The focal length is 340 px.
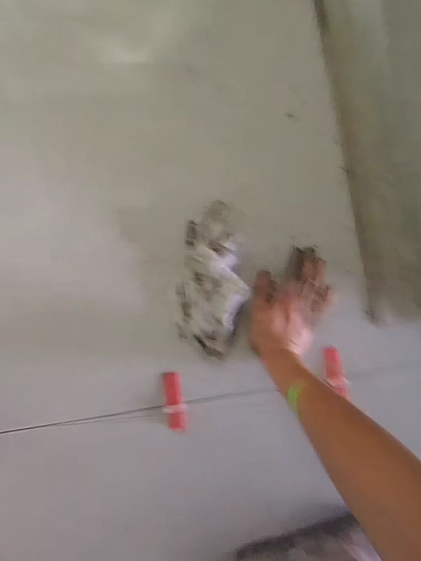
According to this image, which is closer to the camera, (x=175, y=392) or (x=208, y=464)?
(x=175, y=392)

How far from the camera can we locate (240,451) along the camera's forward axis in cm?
58.2

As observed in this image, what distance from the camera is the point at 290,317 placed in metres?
0.489

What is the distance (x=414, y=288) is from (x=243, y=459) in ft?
1.297

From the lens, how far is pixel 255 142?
503mm

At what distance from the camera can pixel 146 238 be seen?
492 mm

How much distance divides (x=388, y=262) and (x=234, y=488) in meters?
0.454

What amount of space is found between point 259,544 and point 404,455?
0.343 metres

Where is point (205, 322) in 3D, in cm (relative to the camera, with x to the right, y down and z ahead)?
(-0.7, 5.8, 47.5)

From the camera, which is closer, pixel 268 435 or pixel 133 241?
pixel 133 241

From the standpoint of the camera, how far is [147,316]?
0.495 m

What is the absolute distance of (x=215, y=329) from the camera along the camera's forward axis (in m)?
0.476

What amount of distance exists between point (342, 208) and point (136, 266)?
329mm

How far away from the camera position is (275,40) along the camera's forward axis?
0.475 m

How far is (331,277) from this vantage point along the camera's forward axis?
0.531 meters

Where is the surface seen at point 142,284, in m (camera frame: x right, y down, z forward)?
(-0.099, 0.006, 0.495)

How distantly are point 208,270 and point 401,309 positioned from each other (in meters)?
0.328

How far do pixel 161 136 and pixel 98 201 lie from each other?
12.6 centimetres

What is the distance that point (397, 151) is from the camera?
0.534 metres

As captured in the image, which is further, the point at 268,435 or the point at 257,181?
the point at 268,435

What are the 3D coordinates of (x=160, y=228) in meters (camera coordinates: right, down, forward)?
(-0.072, -0.075, 0.492)
